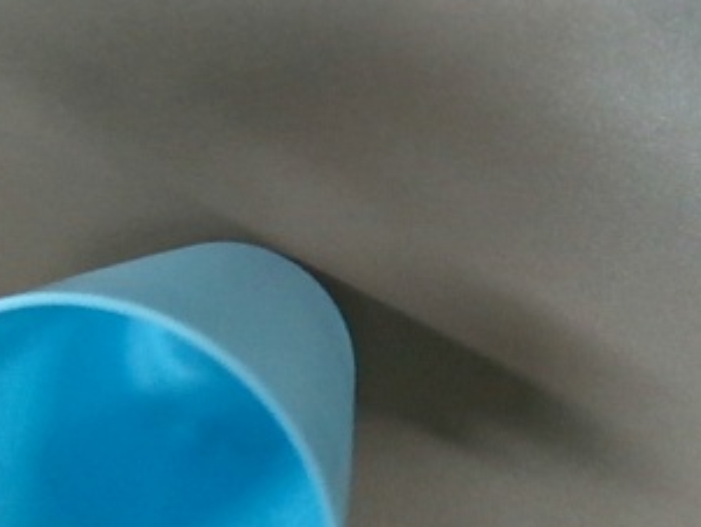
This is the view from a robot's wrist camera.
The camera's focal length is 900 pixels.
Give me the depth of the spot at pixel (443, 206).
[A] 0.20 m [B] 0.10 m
A
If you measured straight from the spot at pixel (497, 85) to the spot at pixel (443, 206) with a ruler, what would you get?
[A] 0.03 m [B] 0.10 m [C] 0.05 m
A
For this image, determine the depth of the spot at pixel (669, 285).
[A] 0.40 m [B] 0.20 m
B
